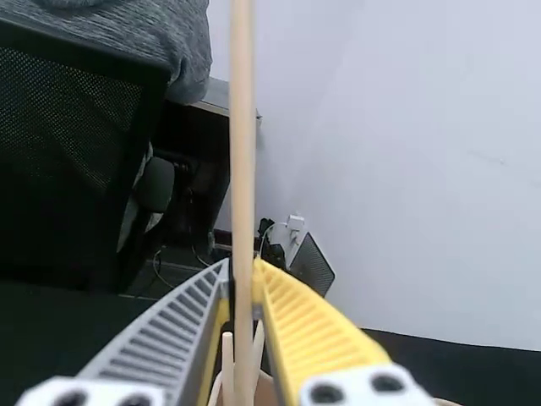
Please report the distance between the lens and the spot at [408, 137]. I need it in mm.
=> 1165 mm
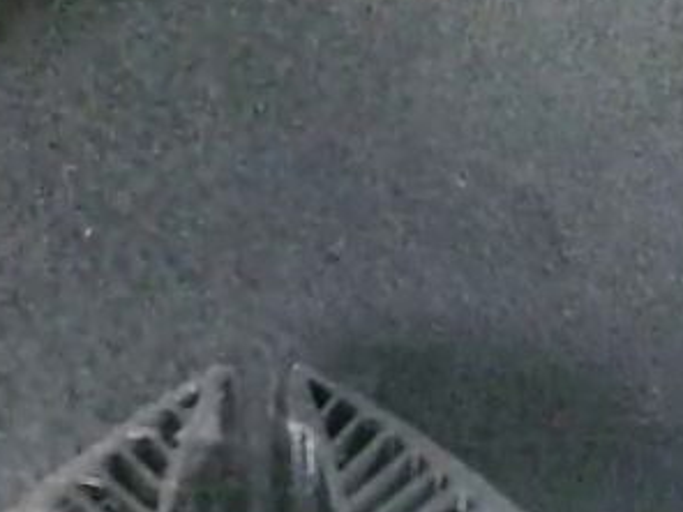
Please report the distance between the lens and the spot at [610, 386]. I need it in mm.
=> 145 mm
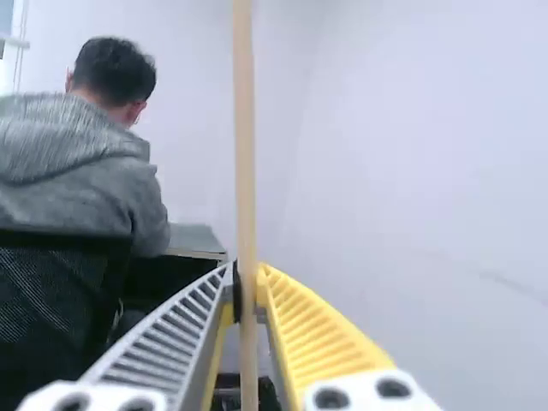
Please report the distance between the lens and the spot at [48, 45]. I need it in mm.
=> 1595 mm
